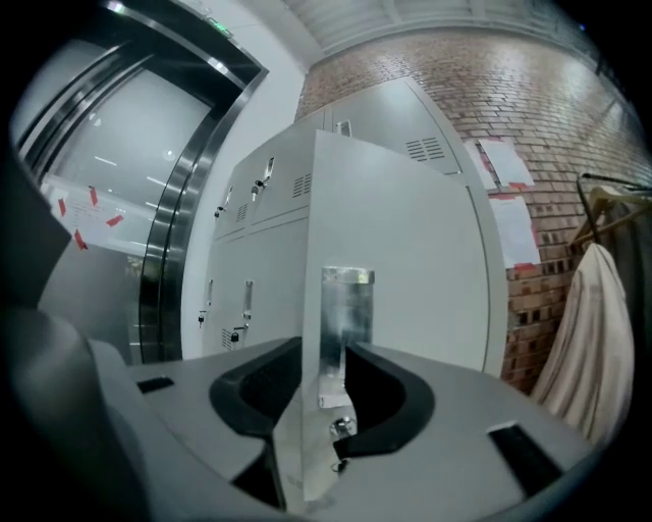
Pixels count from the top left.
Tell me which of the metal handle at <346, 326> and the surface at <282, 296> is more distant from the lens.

the surface at <282, 296>

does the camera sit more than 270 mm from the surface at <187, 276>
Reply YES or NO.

YES

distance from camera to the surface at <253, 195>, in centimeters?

49.5 cm

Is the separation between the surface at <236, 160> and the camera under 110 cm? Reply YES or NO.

YES

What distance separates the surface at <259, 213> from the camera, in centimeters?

44.7 cm

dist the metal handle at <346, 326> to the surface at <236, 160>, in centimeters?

105.7 cm

